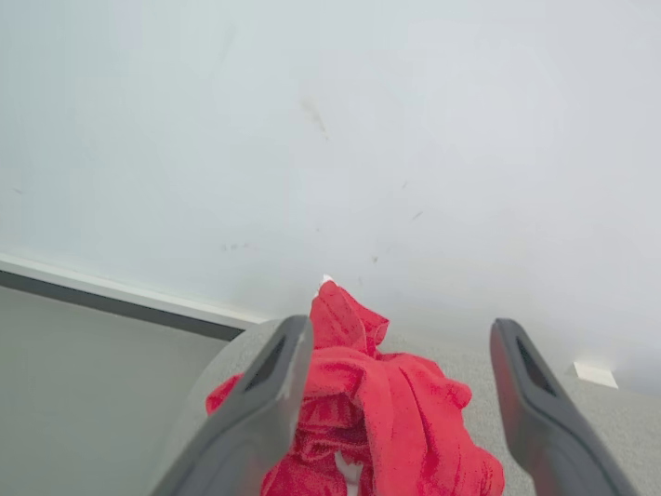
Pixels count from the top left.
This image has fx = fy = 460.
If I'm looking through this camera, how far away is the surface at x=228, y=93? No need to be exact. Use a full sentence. Seen from the camera, the surface at x=228, y=93 lies at a depth of 541 millimetres.
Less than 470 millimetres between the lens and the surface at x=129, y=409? no
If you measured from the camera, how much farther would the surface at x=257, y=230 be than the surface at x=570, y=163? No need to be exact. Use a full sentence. The surface at x=257, y=230 is more remote from the camera than the surface at x=570, y=163 by 154 millimetres.
